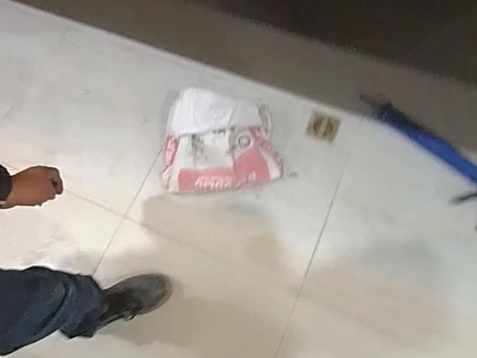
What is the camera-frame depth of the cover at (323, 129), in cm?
126.7
